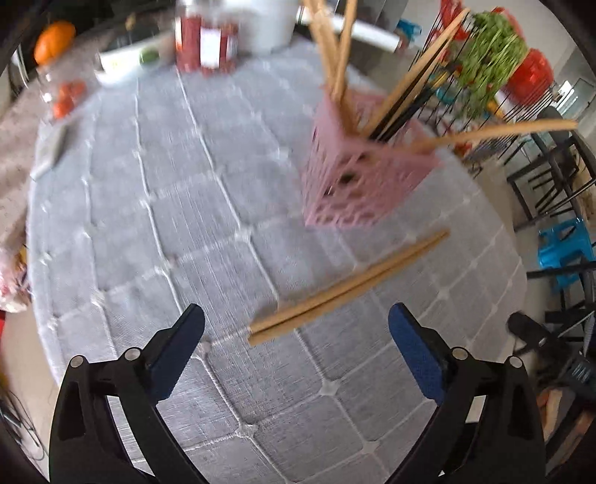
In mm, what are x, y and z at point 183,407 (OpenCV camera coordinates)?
(-83, 119, 119)

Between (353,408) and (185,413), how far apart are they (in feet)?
0.414

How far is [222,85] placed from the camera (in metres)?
0.260

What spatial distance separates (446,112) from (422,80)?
0.425 meters

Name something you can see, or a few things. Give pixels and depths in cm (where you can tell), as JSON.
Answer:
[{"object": "grey quilted tablecloth", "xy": [167, 209], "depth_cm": 17.6}, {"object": "pink perforated holder", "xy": [357, 174], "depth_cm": 13.2}, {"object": "red jar", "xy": [207, 37]}, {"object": "white bowl", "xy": [122, 60]}, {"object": "white container", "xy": [261, 22]}, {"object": "blue stool", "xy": [566, 252]}]

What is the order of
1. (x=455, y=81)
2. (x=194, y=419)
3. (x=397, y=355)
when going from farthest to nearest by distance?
(x=455, y=81) → (x=397, y=355) → (x=194, y=419)

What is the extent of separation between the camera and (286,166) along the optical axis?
0.219 meters

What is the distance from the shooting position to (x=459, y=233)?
0.231 meters

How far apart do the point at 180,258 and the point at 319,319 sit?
11.7cm

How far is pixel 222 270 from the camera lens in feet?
0.549

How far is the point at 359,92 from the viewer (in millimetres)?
139

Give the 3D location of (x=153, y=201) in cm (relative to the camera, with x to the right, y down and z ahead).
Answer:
(-13.0, -3.8, 17.7)

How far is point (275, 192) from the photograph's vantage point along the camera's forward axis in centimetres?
20.4

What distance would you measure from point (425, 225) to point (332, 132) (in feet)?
0.541

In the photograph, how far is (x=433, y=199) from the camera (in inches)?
9.60

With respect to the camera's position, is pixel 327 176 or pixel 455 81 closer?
pixel 327 176

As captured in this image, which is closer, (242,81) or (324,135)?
(324,135)

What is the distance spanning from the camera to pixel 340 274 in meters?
0.184
